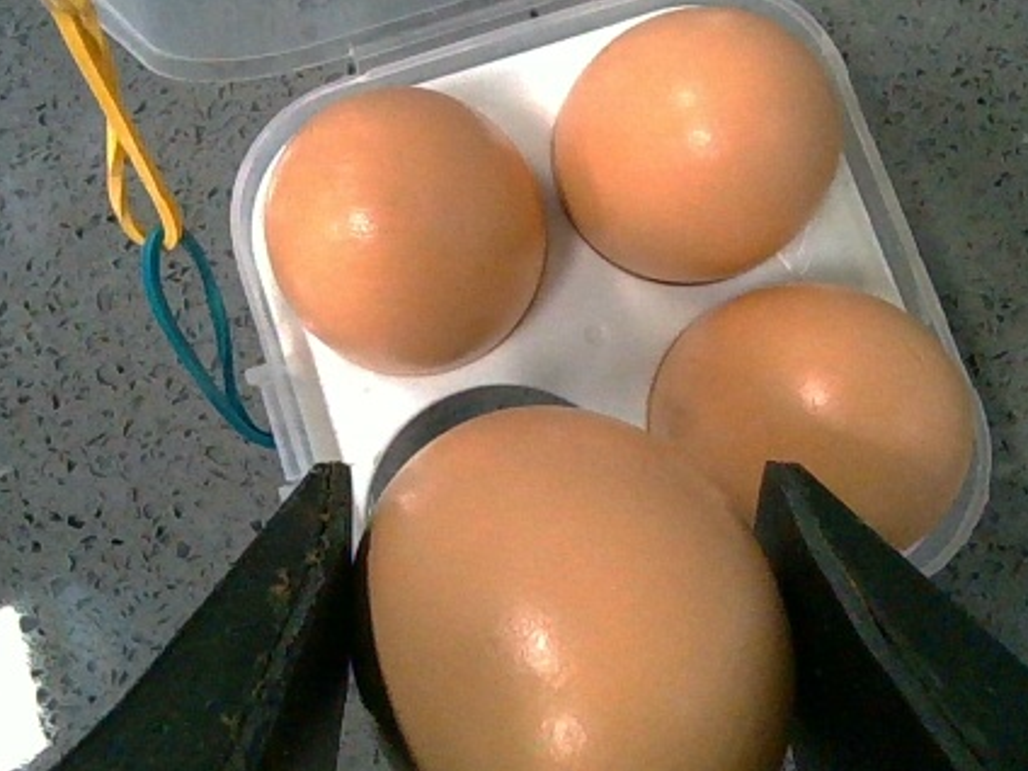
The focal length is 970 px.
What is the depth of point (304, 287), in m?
0.136
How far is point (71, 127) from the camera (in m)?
0.197
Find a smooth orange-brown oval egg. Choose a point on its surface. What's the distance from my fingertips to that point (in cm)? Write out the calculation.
Where the fingertips would meet: at (533, 497), depth ≈ 10.0 cm
Smooth orange-brown oval egg: at (570, 655), depth ≈ 7.7 cm
Ahead = object depth − fingertip depth = 7.7 − 10.0 = -2.3 cm
Right of the fingertips ≈ 0.1 cm
Down from the fingertips ≈ 0.7 cm
Distance = √(ahead² + right² + down²) = √((-2.3)² + 0.1² + 0.7²) = 2.4 cm
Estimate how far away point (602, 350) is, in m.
0.153
